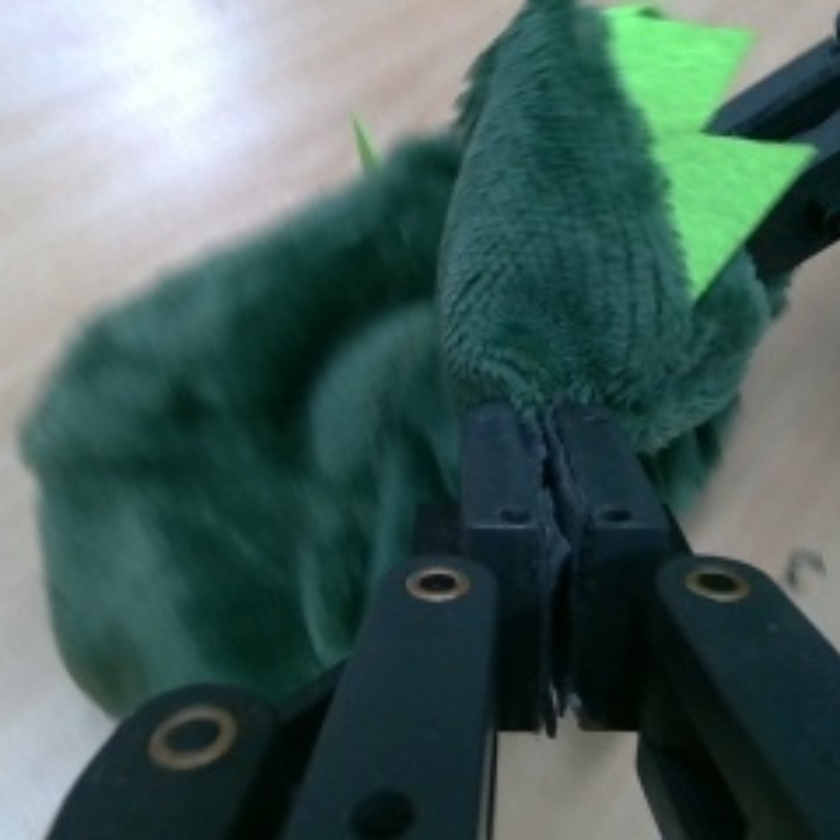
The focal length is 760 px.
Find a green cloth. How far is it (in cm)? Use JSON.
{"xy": [239, 435], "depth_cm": 14.5}
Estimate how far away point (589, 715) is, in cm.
8.3
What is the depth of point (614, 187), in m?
0.120
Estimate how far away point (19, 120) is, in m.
0.245
